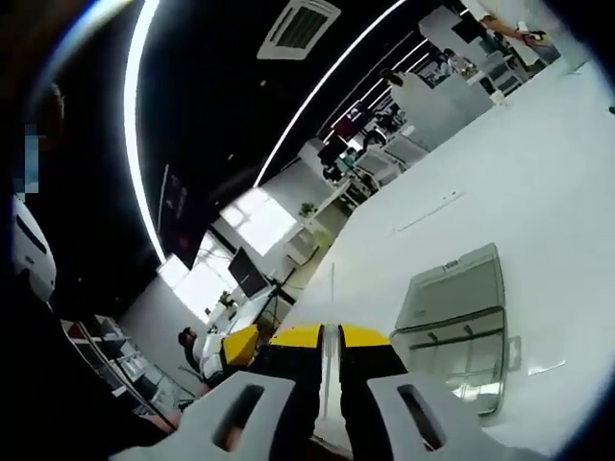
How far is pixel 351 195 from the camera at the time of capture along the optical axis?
4.641m

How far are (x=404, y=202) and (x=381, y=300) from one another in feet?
1.556

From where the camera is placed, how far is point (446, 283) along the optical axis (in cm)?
26.9

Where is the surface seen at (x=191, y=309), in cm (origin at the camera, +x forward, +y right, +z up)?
(360.0, -291.4, -165.8)

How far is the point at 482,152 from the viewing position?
0.461 metres

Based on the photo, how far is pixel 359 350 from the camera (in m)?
0.079

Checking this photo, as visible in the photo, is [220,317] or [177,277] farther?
[177,277]

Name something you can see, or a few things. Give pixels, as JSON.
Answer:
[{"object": "clear guide fixture", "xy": [456, 322]}]

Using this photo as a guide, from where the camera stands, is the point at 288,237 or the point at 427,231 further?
the point at 288,237

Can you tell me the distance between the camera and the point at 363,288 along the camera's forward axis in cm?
52.2

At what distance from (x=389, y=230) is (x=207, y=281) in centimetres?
456.8

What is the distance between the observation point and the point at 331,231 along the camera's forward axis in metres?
4.462

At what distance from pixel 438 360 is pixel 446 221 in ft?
1.101

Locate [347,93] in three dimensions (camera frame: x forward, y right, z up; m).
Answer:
(4.842, 0.704, 4.113)

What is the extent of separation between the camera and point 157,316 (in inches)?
122.54

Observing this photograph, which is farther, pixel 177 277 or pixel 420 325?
pixel 177 277

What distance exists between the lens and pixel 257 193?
567.0 centimetres

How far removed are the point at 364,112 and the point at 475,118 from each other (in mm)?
2186
